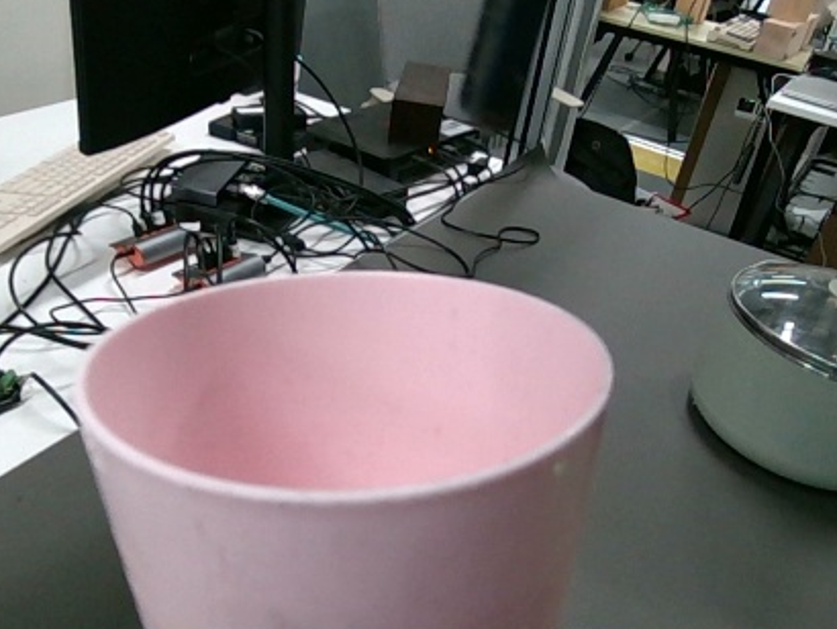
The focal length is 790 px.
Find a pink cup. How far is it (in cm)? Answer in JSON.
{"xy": [341, 464], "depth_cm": 14.7}
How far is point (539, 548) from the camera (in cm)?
9.1
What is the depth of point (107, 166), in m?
1.109
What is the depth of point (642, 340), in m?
0.964
